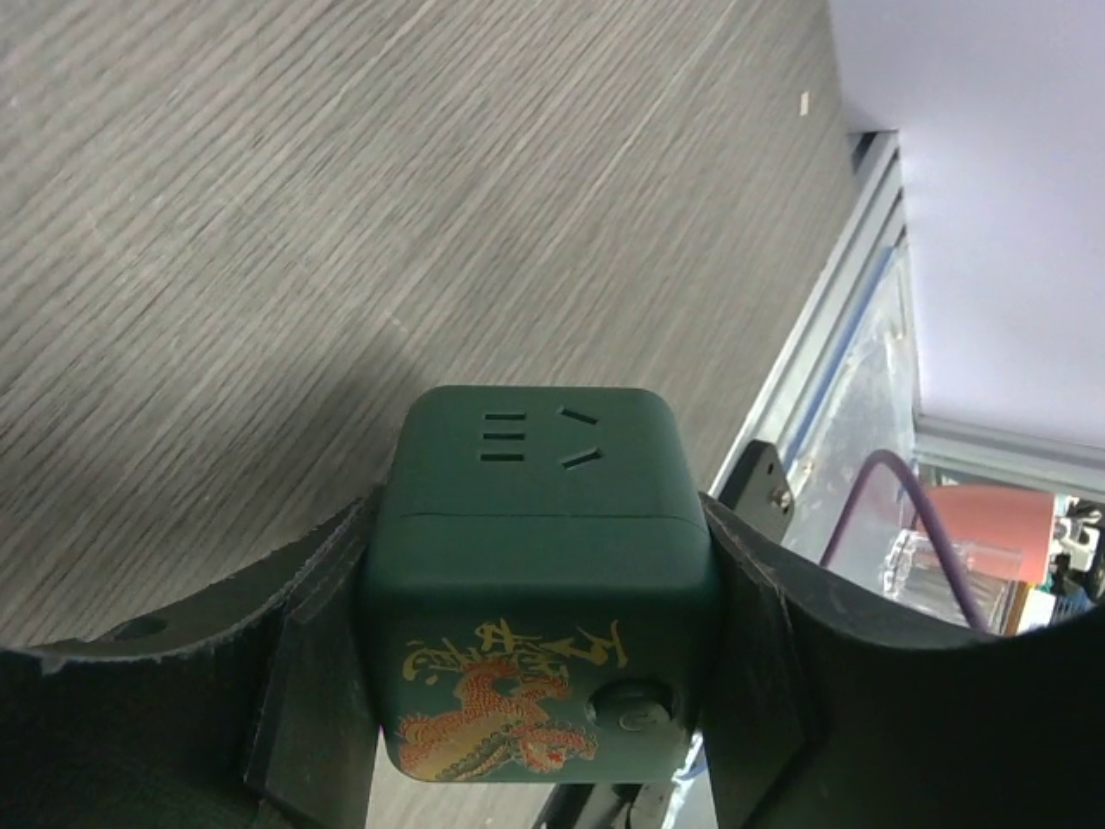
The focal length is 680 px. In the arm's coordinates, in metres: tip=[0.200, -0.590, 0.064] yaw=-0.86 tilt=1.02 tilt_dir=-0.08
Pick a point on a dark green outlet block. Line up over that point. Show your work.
Dark green outlet block: pixel (543, 591)
Going straight down, the gripper lands at: (424, 466)
Gap right in the picture ≈ -0.041 m (measured parallel to the ground, though from here the point appears right of the landing spot)
Gap up in the picture ≈ 0.006 m (measured parallel to the ground, though from here the point appears below the landing spot)
Picture right, in the arm's axes = (cos(yaw), sin(yaw)) = (cos(-0.86), sin(-0.86)) = (0.652, -0.758)
Picture up, in the arm's axes = (-sin(yaw), cos(yaw)) = (0.758, 0.652)
Move = gap right × picture right + gap up × picture up = -0.041 × (0.652, -0.758) + 0.006 × (0.758, 0.652) = (-0.022, 0.035) m
Target = tip + move = (0.200, -0.590) + (-0.022, 0.035) = (0.178, -0.555) m
Distance to move = √((-0.022)² + 0.035²) = 0.041 m
Lined up before moving (within 0.02 m)? 0.041 ≥ 0.02, so no
